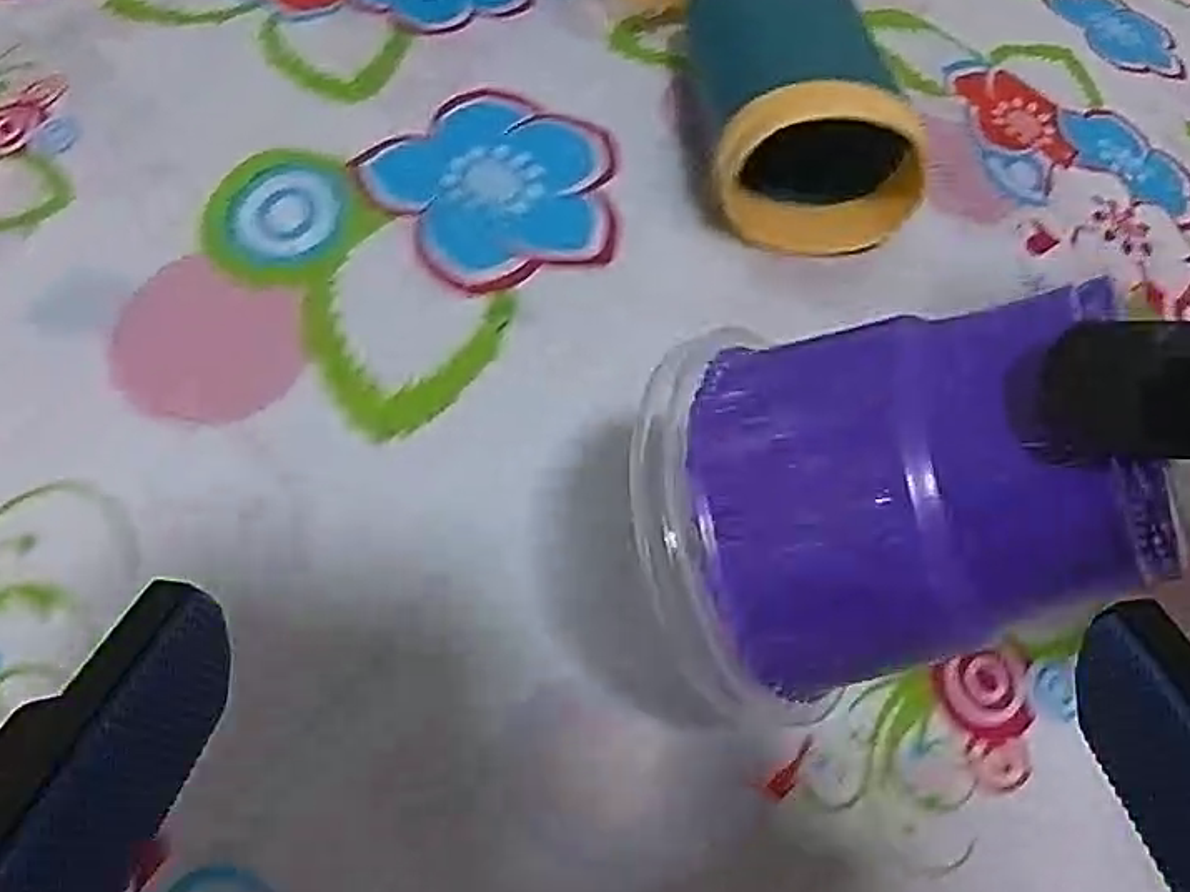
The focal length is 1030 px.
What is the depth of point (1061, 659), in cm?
23.7
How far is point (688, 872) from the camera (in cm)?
18.8
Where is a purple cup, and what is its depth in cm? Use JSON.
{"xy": [852, 506], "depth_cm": 15.6}
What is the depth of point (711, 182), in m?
0.343
